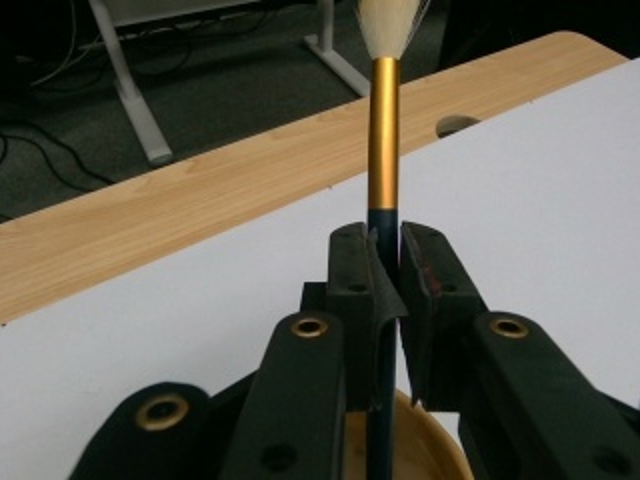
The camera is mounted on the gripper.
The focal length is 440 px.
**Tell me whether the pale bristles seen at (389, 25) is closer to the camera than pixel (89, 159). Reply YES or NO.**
YES.

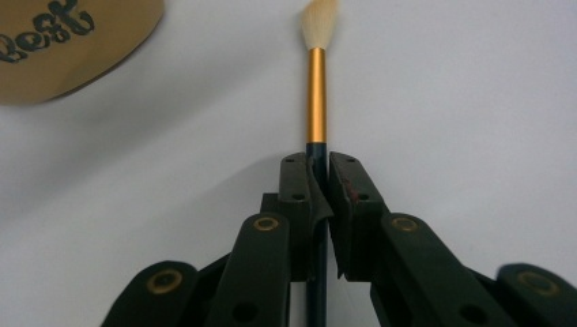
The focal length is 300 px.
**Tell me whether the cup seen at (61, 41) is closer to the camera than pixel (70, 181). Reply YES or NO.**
YES.

